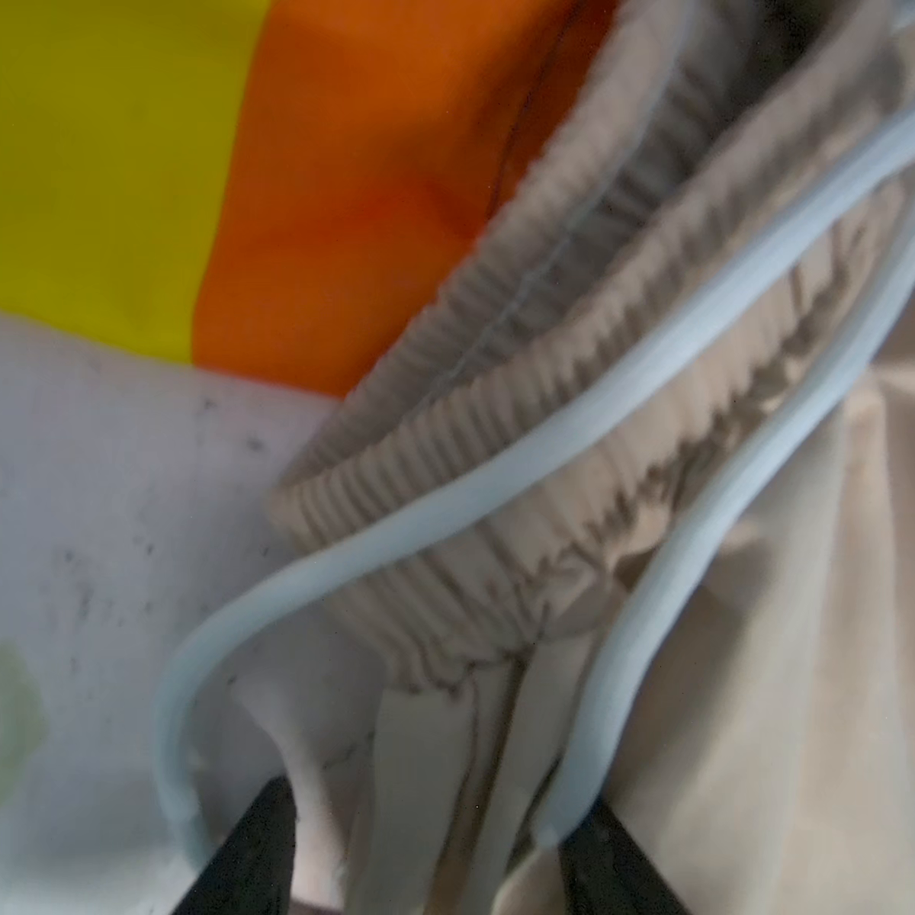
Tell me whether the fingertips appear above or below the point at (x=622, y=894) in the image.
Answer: above
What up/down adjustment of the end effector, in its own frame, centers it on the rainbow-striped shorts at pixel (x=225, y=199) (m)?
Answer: up: 0.090
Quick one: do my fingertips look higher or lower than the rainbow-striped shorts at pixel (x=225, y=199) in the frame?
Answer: lower
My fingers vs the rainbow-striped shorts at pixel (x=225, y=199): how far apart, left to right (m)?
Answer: left: 0.024
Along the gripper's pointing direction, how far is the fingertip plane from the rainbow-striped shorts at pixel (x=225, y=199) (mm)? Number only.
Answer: 12
